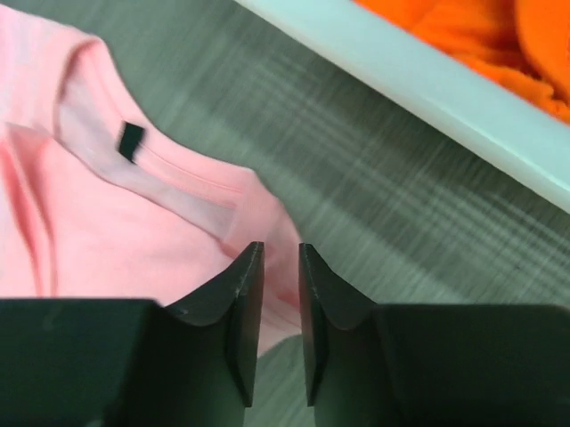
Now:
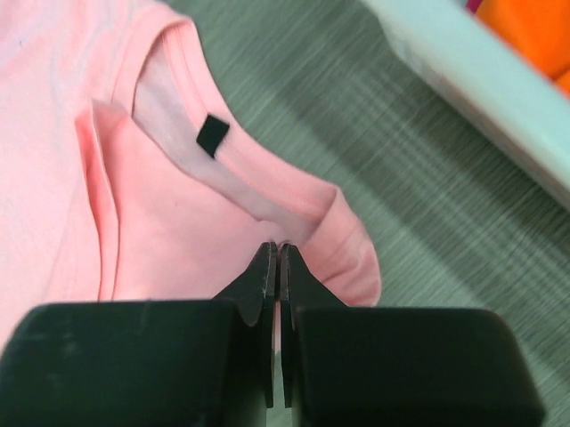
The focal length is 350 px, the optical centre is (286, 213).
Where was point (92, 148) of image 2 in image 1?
[16, 172]
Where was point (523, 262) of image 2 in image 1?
[448, 216]
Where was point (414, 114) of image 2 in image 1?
[318, 89]
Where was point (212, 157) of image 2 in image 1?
[132, 162]
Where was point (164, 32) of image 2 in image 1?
[76, 54]
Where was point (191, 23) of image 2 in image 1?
[101, 41]
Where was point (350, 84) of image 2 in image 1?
[254, 72]
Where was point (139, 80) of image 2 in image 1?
[59, 102]
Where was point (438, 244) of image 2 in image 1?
[362, 212]
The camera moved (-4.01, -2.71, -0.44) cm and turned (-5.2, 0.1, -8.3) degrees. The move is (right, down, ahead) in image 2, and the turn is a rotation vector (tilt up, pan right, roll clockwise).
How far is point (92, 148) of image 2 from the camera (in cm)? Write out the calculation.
In image 1: (16, 172)
Lens distortion: small
Without the rotation = (16, 172) rotated by (5.2, -0.1, 8.3) degrees = (21, 100)
Parallax in x = 21 - 92 = -71 px
Pixels from centre = 21 - 286 = -265 px
Depth = (focal length × move right - pixels from centre × move ahead) / parallax = (350 × (-4.01) - (-265) × (-0.44)) / (-71) = (-1403.5 - 116.6) / (-71) = -1520.1 / (-71) = 21.4 cm
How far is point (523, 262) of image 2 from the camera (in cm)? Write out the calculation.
In image 1: (448, 216)
Lens distortion: small
Without the rotation = (448, 216) rotated by (5.2, -0.1, 8.3) degrees = (447, 208)
Parallax in x = 447 - 523 = -76 px
Pixels from centre = 447 - 286 = 161 px
Depth = (focal length × move right - pixels from centre × move ahead) / parallax = (350 × (-4.01) - 161 × (-0.44)) / (-76) = (-1403.5 - (-70.84)) / (-76) = -1332.66 / (-76) = 17.5 cm
